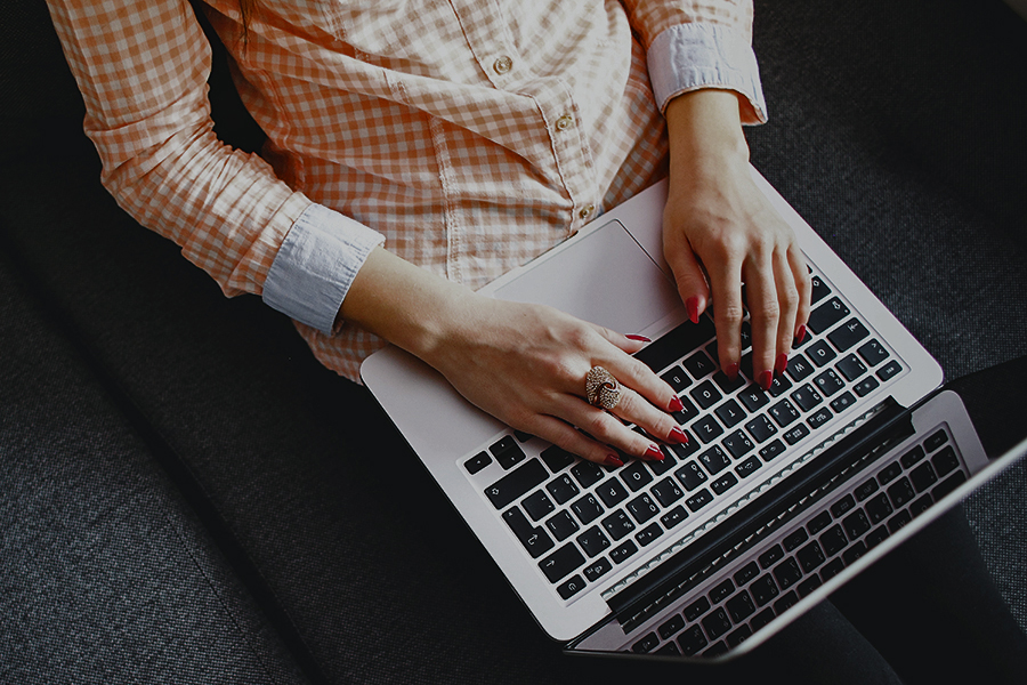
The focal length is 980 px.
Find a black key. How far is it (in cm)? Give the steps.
Pixel: (676, 344)
Edges: (641, 362), (712, 323)
Size in the image = sqrt((712 - 641)^2 + (362 - 323)^2) = 81 px
Real size ≈ 5.6 cm
Distance = focal length * real size / size in the image = 980 * 5.6 / 81 = 67.8 cm
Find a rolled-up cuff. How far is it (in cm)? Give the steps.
Pixel: (317, 266)
Edges: (289, 315), (347, 217)
Size in the image = sqrt((347 - 289)^2 + (315 - 217)^2) = 114 px
Real size ≈ 7.8 cm
Distance = focal length * real size / size in the image = 980 * 7.8 / 114 = 67.1 cm
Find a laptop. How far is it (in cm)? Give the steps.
Pixel: (712, 489)
Edges: (429, 470), (1018, 452)
Size in the image = sqrt((1018 - 429)^2 + (470 - 452)^2) = 589 px
Real size ≈ 38.3 cm
Distance = focal length * real size / size in the image = 980 * 38.3 / 589 = 63.7 cm
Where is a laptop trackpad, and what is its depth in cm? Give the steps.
Pixel: (598, 282)
Edges: (500, 287), (676, 289)
Size in the image = sqrt((676 - 500)^2 + (289 - 287)^2) = 176 px
Real size ≈ 12.4 cm
Distance = focal length * real size / size in the image = 980 * 12.4 / 176 = 69.0 cm
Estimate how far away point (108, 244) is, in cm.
79.3
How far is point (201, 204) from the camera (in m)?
0.663
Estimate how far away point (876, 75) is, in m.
0.816
